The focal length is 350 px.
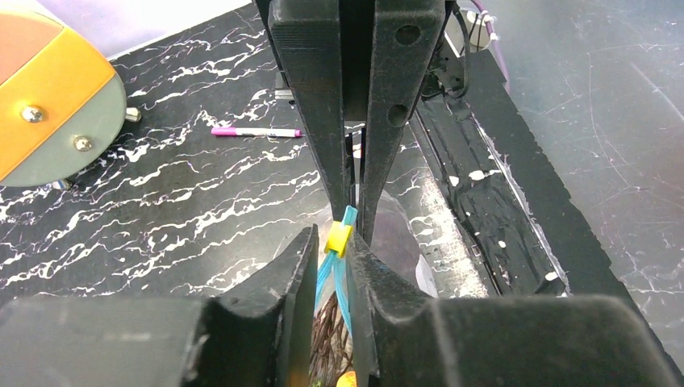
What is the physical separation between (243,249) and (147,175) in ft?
0.703

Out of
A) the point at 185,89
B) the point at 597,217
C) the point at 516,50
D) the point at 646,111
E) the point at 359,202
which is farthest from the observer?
the point at 185,89

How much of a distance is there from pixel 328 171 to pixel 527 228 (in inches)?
13.35

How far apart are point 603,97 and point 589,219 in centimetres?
17.0

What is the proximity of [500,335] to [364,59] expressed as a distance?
0.398 ft

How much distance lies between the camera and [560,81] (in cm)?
46.0

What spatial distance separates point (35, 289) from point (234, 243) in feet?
1.029

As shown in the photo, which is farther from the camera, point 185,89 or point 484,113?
point 185,89

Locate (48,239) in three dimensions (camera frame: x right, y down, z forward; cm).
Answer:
(-44.2, 6.6, 53.0)

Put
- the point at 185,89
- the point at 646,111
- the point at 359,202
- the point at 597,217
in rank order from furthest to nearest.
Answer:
the point at 185,89 > the point at 646,111 > the point at 597,217 > the point at 359,202

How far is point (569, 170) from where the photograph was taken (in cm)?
41.4

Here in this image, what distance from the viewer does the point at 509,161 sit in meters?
0.430

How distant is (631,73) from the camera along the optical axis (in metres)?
0.445

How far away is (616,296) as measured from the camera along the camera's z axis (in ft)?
1.166

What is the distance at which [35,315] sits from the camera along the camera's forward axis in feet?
0.107

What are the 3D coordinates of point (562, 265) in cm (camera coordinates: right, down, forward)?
(24.7, 7.5, 37.5)

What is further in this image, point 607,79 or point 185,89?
point 185,89

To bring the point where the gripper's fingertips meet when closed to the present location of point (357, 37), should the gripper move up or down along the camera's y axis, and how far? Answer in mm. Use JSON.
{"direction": "up", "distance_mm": 76}

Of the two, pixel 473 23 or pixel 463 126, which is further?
pixel 473 23

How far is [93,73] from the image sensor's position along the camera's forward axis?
47.0cm

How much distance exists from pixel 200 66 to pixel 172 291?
0.380 m

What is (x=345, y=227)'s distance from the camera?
0.493 ft

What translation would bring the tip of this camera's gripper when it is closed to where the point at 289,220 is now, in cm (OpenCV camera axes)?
(-5.8, 1.2, 31.2)

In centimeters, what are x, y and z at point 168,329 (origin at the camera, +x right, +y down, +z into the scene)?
(-1.5, 1.2, 3.2)

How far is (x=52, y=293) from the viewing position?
492 mm

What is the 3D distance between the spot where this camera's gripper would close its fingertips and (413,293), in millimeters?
69

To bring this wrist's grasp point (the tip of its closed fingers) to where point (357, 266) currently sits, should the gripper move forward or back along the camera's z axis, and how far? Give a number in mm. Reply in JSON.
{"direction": "back", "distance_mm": 45}
